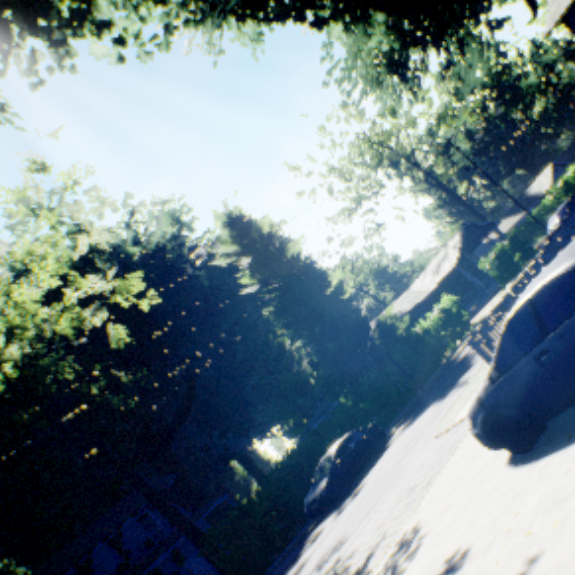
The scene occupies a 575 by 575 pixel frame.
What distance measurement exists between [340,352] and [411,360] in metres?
5.61

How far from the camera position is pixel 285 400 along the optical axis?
7441 centimetres

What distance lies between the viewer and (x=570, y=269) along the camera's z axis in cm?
690

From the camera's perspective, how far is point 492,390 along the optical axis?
836cm

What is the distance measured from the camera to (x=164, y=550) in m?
40.0

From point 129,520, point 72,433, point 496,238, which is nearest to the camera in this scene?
point 72,433

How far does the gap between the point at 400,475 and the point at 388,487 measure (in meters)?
0.47

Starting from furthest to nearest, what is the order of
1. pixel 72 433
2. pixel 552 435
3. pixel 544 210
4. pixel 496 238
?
pixel 496 238 → pixel 544 210 → pixel 72 433 → pixel 552 435

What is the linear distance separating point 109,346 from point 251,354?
21292mm

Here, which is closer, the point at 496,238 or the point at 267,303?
the point at 267,303

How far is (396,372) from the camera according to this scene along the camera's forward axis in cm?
3618

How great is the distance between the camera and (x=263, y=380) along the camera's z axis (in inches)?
2900

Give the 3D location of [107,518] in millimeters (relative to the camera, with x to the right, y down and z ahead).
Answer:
(-12871, 17010, 47894)

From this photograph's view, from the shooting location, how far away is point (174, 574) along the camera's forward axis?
4427cm

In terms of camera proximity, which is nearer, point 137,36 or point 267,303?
point 137,36

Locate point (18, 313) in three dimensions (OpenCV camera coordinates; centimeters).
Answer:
(-972, 98, 2459)

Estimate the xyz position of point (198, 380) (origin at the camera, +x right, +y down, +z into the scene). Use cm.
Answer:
(-855, 941, 6475)

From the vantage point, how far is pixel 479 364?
72.2 ft

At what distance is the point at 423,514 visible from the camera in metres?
10.8

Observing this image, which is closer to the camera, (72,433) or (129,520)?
(72,433)

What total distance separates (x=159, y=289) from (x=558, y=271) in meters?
52.7

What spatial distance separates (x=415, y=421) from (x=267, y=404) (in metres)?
47.6

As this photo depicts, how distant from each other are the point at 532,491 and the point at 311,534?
59.4ft
